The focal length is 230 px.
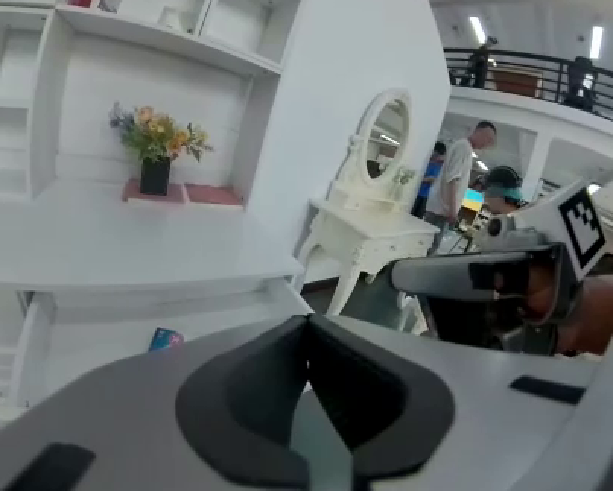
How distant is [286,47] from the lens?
59.2cm

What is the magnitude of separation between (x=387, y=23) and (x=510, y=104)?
3345 mm

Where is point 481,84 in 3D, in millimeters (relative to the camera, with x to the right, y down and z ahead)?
(3187, -2771, 2876)

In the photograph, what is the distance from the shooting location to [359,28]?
0.920 metres

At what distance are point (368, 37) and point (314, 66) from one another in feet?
1.545

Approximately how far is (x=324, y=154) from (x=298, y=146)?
0.631ft

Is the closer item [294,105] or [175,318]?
[175,318]

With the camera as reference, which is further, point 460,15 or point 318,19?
point 460,15

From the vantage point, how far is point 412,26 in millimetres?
1112

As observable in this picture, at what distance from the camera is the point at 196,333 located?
18.62 inches

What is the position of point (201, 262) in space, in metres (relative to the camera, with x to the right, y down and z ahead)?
(-0.232, 0.041, 0.487)

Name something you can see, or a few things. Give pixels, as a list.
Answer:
- railed balcony (581,96)

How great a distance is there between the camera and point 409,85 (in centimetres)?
138.0

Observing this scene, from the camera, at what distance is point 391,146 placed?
5.225 ft

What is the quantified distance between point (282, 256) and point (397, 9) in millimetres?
1738

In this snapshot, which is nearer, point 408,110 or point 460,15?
point 408,110

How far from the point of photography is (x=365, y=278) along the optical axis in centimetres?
223.8

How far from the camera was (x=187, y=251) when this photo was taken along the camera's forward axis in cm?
50.3
